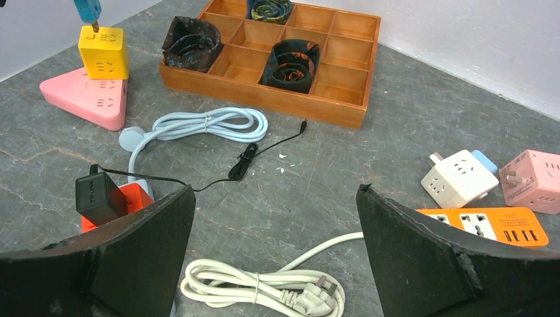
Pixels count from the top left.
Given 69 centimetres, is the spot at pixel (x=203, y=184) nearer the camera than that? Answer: Yes.
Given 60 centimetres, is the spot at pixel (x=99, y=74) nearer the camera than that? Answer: Yes.
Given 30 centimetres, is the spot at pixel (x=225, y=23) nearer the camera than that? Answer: No.
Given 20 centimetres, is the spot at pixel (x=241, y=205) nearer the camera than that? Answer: No.
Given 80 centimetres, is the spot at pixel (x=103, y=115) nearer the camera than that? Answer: Yes.
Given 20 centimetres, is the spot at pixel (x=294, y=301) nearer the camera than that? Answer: No.
